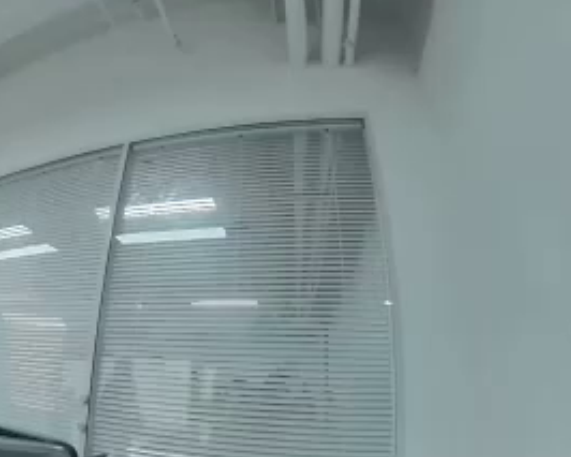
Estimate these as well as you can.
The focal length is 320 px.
Say which is more distant from the camera: the surface at (376,86) or the surface at (59,372).
=> The surface at (376,86)
Say which is more distant from the camera: the surface at (3,76) or the surface at (153,361).
=> The surface at (3,76)
need distance the surface at (16,224) to the surface at (376,86)
=> 1.90 m
Distance of the surface at (226,192) from the lens?
=> 1.33 m
Can you measure the surface at (59,372) to the surface at (226,192)?
=> 1.01 m
